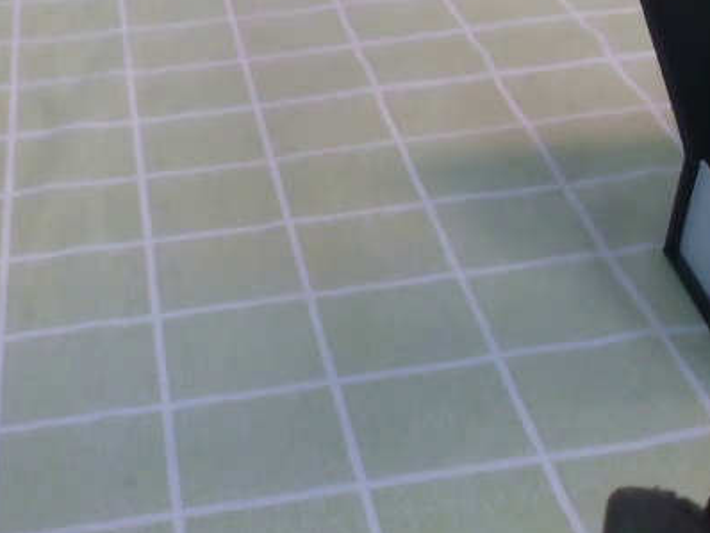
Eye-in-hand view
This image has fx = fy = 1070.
Say how far pixel x=475, y=409 is from pixel x=289, y=396. Answer in meters. Roughly is fine.
Answer:
0.05
whats closer to the camera pixel x=437, y=138 or pixel x=544, y=261
Answer:
pixel x=544, y=261
depth of pixel x=318, y=359
Answer in meters. Roughly is fine.
Answer:
0.31
From this vantage point, how far off is pixel x=475, y=409? Answer in meters. Roughly is fine.
Answer:
0.30
Pixel x=437, y=138 from pixel x=318, y=359, distance? Answer in meters. Roughly is fine.
Answer:
0.12
How far does pixel x=154, y=450 lie from the point of view of this shot? Answer in meters. Roughly is fine.
Answer:
0.29
What's farther from the viewpoint: pixel x=507, y=196 or pixel x=289, y=396?
Answer:
pixel x=507, y=196
